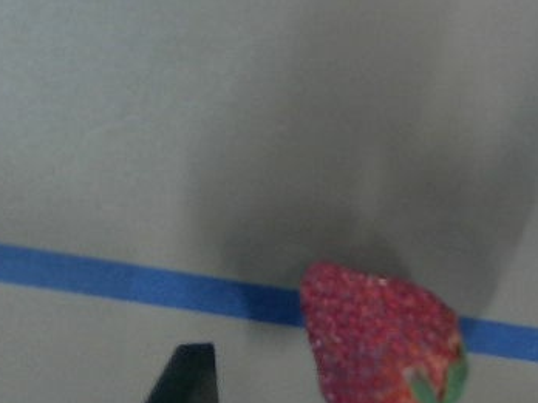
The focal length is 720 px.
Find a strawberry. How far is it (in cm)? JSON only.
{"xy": [385, 343], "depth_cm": 13.9}
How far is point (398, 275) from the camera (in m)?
0.159
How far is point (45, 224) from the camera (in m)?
0.144
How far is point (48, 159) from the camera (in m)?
0.139
